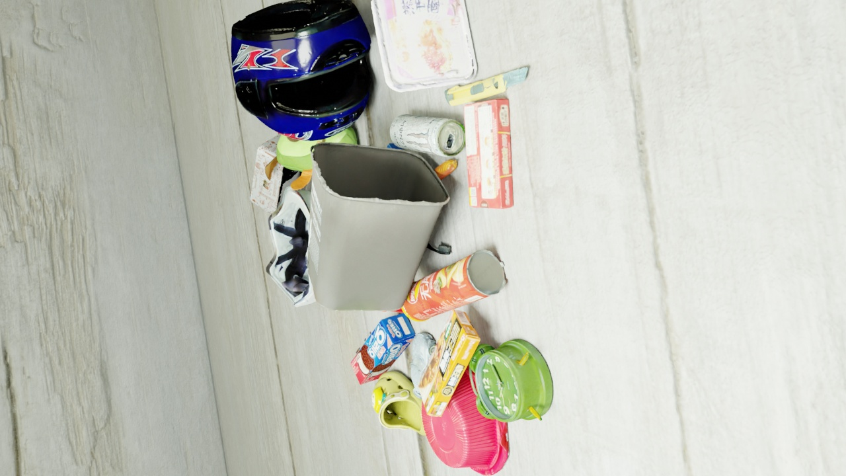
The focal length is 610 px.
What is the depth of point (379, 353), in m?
1.188
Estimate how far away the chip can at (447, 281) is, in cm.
96.4
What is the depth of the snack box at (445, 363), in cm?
94.0
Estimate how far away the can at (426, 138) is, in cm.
97.5
